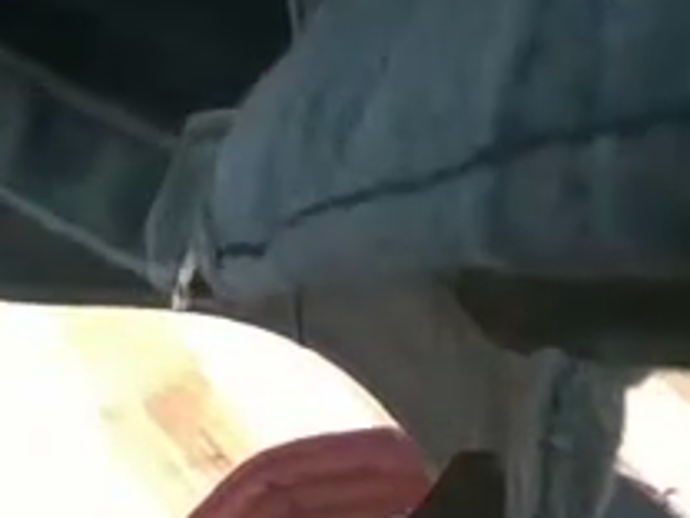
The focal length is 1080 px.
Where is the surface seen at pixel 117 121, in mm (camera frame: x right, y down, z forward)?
(-26, -16, 130)

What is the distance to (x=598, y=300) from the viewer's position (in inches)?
2.62

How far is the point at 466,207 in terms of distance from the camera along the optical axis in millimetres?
70

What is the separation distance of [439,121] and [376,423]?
0.927 feet

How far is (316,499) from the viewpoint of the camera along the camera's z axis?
253 millimetres

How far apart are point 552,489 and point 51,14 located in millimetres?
85

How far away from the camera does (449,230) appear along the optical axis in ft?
0.236

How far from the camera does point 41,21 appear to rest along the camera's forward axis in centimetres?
13.1

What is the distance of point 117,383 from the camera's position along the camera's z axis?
379 mm

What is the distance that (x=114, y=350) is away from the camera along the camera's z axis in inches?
15.49

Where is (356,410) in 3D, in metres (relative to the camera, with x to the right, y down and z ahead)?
(0.004, 0.050, 0.353)

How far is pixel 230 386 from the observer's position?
0.370 m

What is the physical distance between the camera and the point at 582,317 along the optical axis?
0.223ft

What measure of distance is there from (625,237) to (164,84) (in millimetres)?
81

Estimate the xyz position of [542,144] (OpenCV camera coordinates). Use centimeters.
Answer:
(1.2, -0.7, 6.5)
